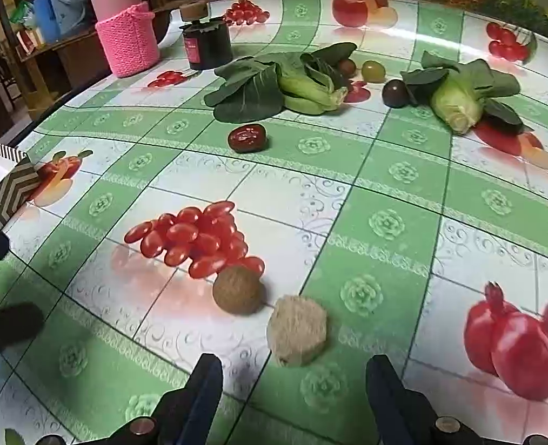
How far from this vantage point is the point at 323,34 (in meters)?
0.408

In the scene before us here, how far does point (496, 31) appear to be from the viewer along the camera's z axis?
0.297 meters

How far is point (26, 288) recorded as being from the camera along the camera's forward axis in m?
0.183

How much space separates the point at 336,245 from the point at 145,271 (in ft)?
0.354

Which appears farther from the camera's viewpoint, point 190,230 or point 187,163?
point 187,163

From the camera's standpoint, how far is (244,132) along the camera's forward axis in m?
0.232

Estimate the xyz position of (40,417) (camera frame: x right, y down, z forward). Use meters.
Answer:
(-0.127, 0.095, 0.121)

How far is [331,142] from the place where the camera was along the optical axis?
9.47 inches

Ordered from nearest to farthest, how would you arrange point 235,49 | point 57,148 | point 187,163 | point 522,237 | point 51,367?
point 51,367, point 522,237, point 187,163, point 57,148, point 235,49

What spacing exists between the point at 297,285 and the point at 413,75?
0.223 m

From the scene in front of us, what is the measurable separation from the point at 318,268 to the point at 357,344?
4.5cm

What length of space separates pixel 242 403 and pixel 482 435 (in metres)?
0.108

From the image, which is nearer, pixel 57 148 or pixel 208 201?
pixel 208 201

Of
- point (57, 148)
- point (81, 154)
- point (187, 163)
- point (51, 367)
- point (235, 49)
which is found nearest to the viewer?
point (51, 367)

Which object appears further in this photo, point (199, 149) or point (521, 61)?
point (521, 61)

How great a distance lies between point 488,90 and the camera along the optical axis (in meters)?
0.247

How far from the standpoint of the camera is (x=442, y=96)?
23.9cm

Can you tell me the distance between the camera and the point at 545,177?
0.205 m

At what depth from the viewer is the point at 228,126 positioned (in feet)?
0.895

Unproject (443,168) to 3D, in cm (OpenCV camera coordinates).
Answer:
(11.8, -4.2, 21.3)

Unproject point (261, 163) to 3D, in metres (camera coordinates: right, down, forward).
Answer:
(-0.009, -0.041, 0.230)

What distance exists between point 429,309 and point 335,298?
0.047 metres

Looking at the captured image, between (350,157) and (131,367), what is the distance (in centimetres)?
18.9
